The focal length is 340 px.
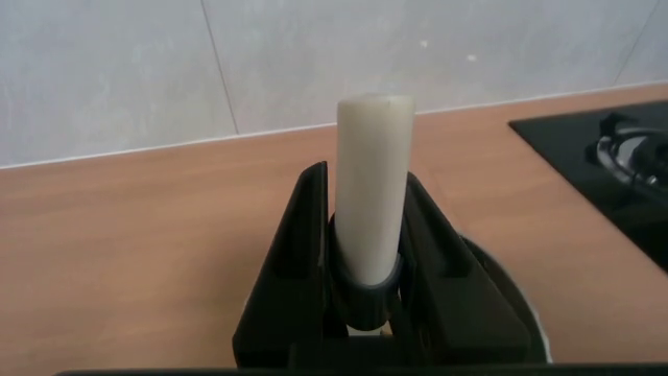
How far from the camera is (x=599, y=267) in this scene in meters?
0.42

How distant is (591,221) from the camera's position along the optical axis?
47.3 centimetres

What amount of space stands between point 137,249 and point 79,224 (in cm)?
11.0

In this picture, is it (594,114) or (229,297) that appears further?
(594,114)

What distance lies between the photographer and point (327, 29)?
55.2 cm

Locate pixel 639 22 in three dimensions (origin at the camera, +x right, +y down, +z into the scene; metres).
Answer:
(0.597, -0.331, 0.650)

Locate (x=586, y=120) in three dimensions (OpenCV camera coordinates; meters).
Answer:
(0.505, -0.143, 0.665)

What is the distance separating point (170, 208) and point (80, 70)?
27.4 cm

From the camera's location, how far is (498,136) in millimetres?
636

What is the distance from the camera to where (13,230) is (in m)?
0.46

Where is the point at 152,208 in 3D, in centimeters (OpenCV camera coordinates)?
(-26.1, 2.3, 49.1)

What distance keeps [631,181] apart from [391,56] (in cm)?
43.7

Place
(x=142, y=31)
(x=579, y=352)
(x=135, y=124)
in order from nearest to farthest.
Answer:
1. (x=579, y=352)
2. (x=142, y=31)
3. (x=135, y=124)

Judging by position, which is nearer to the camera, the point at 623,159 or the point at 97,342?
the point at 97,342

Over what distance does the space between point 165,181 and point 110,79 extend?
193mm

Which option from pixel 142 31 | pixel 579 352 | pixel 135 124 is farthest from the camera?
pixel 135 124

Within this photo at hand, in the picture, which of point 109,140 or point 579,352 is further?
point 109,140

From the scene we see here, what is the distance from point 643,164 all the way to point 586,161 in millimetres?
78

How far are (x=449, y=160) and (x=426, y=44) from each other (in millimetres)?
210

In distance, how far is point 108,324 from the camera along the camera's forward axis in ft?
1.18

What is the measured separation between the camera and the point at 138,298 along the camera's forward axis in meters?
0.38

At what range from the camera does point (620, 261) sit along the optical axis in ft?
1.39

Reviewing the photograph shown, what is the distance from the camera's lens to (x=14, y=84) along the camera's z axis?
1.724 feet
